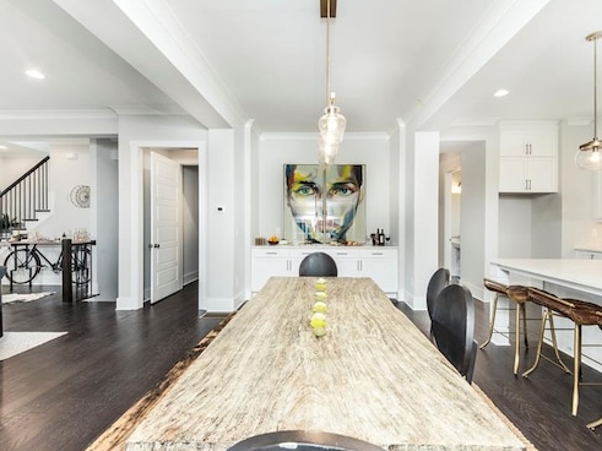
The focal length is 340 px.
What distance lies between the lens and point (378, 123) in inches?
199

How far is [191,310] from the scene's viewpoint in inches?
181

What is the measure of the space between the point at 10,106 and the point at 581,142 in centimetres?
791

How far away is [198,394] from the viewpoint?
0.94 meters

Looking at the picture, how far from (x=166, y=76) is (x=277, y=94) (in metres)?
1.45

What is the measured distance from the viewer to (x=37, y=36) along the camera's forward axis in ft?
9.33

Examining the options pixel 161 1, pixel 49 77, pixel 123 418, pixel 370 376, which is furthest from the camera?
pixel 49 77

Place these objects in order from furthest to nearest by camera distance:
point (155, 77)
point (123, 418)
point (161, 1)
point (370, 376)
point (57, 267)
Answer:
point (57, 267)
point (155, 77)
point (161, 1)
point (123, 418)
point (370, 376)

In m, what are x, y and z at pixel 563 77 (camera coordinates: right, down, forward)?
(2.74, -1.53, 3.55)

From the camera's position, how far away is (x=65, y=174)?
689 cm

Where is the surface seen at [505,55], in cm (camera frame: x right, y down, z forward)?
(147, -121, 245)

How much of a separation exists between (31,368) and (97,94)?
3041 mm

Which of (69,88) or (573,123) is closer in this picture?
(69,88)

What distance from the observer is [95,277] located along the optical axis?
5.98m

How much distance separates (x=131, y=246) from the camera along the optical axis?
15.1 feet

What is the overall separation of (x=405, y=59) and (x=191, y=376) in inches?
124

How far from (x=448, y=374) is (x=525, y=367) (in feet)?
7.63

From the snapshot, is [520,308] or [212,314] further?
[212,314]

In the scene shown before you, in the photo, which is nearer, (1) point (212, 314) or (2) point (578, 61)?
(2) point (578, 61)

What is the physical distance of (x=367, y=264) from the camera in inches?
204

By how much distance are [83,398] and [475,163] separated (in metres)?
5.78

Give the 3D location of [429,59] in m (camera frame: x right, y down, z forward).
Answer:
(1.17, -1.50, 3.10)

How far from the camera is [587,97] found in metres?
4.05
